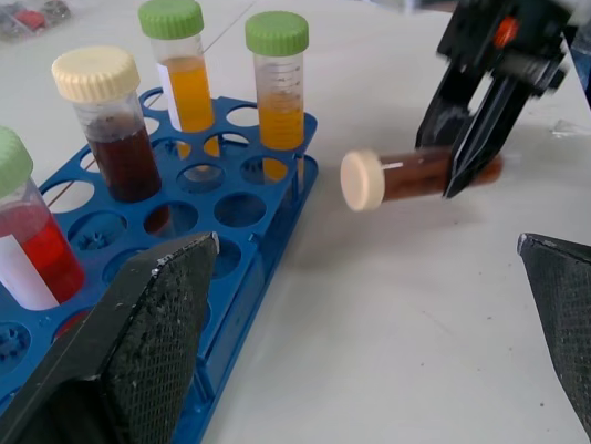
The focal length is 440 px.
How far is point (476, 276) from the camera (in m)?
0.266
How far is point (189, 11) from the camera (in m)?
0.243
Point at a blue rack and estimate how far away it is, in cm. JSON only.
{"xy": [245, 194], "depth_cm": 24.7}
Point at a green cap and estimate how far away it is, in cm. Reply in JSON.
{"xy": [277, 33], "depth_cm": 22.7}
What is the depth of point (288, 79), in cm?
24.5
